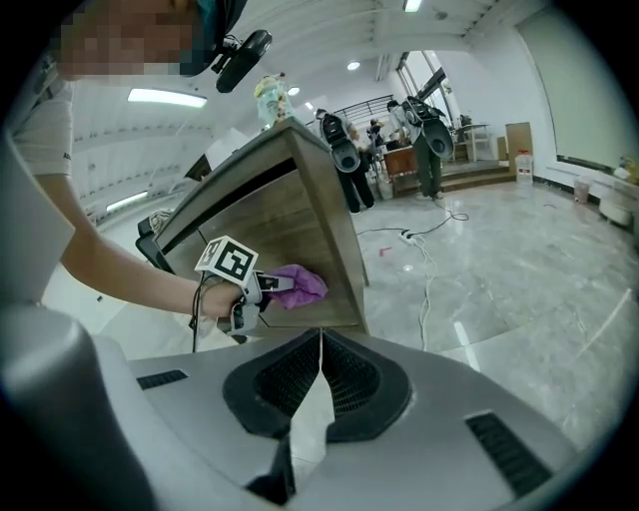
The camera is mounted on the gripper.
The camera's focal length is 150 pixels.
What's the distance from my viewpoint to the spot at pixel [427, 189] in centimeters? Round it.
It's roughly 166 cm from the lens.
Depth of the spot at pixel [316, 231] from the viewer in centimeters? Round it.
31 cm, roughly.
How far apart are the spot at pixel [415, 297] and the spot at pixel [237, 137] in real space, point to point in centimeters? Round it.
That's roughly 425 cm.
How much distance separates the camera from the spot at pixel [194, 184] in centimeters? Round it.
Maybe 381 cm.
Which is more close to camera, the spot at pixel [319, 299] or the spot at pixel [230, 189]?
the spot at pixel [230, 189]
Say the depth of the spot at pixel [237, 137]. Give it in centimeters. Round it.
267 cm, roughly.
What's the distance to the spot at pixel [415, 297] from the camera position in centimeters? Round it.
Roughly 67 cm.
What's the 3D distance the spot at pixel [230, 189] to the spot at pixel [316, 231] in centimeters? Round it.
~22 cm
